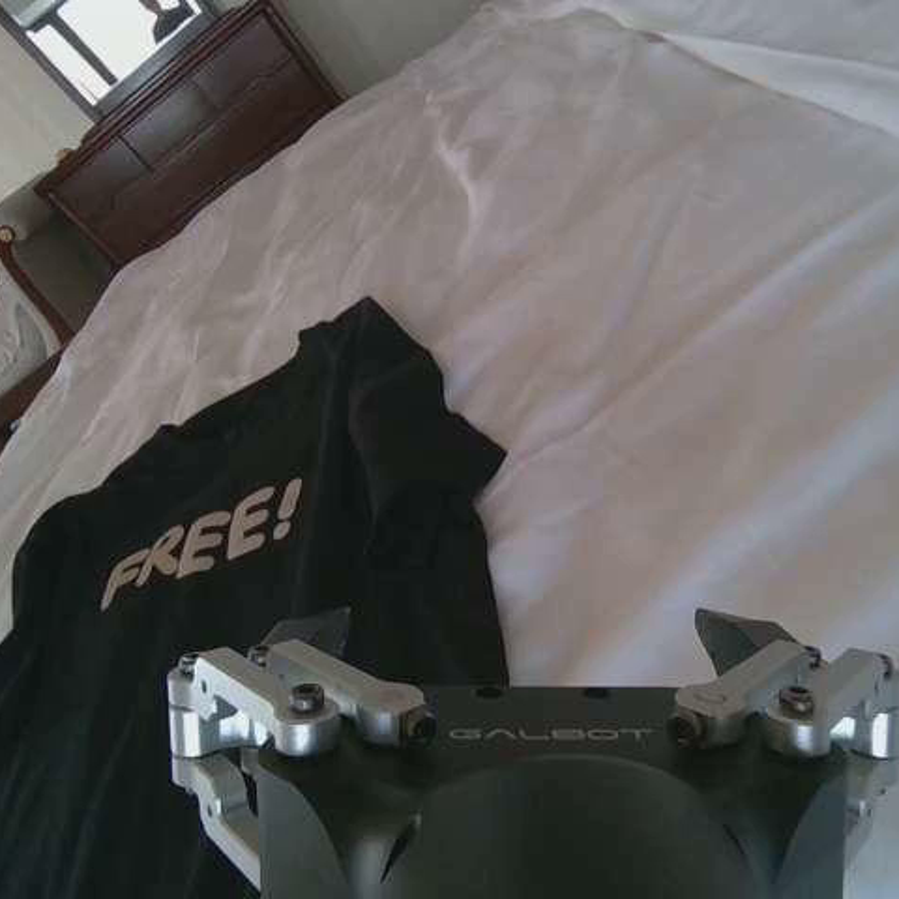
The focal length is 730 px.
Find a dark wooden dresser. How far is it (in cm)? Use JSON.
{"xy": [242, 92], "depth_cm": 264.7}
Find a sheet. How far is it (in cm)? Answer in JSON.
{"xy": [774, 354], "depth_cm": 33.4}
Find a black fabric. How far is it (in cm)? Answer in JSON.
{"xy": [55, 800], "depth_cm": 40.1}
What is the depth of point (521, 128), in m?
0.718
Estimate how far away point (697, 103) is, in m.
0.534
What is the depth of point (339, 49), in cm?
301.0
